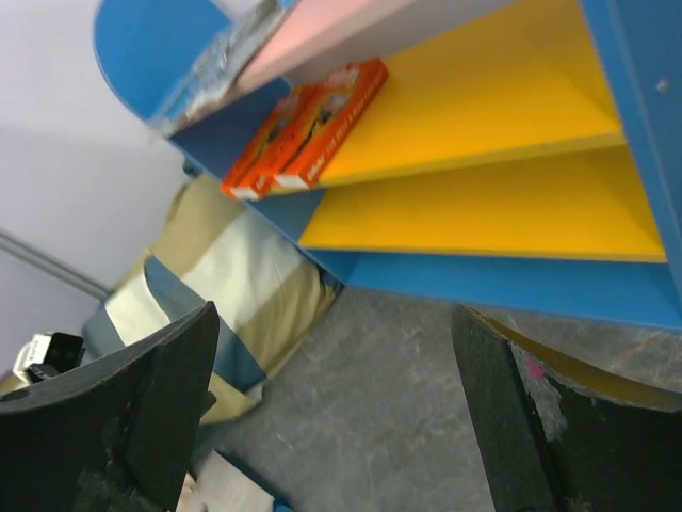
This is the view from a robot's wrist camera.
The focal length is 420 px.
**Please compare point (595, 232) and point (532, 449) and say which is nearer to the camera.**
point (532, 449)

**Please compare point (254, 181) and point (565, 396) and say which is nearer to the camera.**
point (565, 396)

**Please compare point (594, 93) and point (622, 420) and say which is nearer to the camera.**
point (622, 420)

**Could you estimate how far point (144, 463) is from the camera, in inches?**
3.7

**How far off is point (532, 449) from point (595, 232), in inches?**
13.0

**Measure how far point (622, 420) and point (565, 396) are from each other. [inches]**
0.6

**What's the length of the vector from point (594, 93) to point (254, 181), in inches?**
14.5

